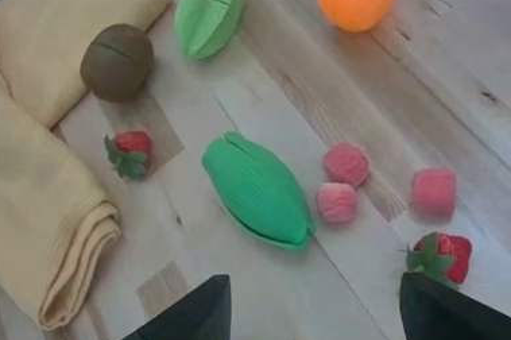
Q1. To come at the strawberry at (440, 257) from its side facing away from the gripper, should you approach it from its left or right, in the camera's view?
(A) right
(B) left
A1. A

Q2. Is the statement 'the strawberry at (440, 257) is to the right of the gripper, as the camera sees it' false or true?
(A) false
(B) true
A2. B

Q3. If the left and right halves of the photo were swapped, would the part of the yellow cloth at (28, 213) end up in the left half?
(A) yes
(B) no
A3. B

